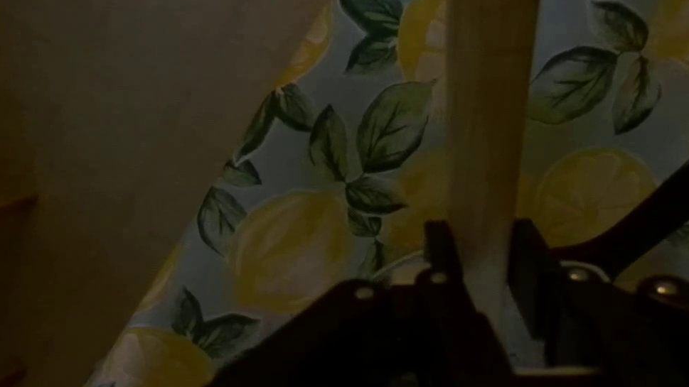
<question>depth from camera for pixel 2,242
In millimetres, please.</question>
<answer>It's about 1264mm away.</answer>
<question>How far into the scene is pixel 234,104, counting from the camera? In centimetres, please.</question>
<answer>Depth: 111.4cm.</answer>
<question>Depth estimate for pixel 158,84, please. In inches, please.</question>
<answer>Depth: 44.8in.</answer>
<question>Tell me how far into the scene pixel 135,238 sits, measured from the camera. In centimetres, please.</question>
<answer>120.7cm from the camera.</answer>
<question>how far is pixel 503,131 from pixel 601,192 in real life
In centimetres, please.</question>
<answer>approx 19.4cm</answer>
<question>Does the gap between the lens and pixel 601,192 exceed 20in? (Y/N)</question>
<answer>N</answer>
